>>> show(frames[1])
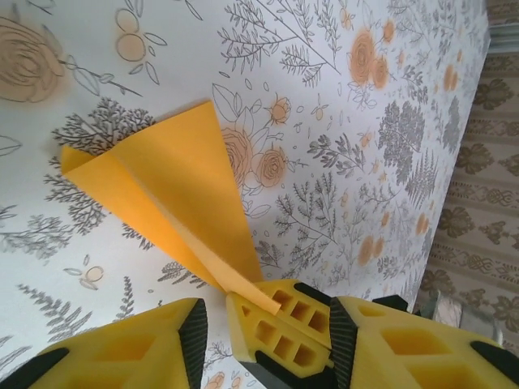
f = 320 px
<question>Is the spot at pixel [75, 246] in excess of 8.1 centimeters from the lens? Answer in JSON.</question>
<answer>{"answer": true}</answer>
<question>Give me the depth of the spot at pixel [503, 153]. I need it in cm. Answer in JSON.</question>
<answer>{"answer_cm": 63.6}</answer>
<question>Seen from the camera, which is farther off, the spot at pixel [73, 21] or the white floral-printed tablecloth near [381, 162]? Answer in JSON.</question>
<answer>{"answer": "white floral-printed tablecloth near [381, 162]"}</answer>
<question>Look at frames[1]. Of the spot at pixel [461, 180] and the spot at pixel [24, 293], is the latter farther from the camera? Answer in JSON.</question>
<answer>{"answer": false}</answer>
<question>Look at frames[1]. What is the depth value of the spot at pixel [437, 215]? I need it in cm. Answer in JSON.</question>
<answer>{"answer_cm": 62.3}</answer>
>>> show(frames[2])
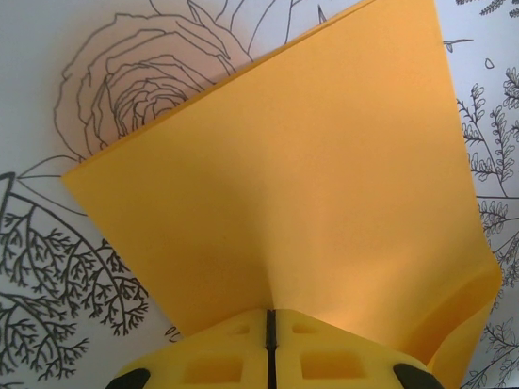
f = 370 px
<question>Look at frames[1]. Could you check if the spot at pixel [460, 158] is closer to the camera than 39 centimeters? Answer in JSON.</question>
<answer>{"answer": false}</answer>
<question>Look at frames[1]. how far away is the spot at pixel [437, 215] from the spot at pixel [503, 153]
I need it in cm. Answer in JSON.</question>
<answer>{"answer_cm": 19.0}</answer>
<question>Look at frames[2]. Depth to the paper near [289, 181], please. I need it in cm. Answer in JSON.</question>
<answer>{"answer_cm": 8.7}</answer>
